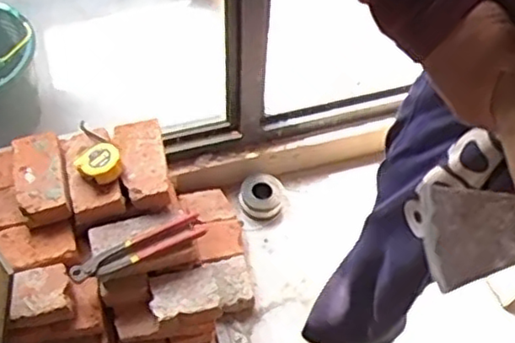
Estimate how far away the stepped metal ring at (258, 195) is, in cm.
133.4
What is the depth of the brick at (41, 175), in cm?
110.8
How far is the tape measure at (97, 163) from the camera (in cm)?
108.8
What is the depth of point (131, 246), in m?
1.05
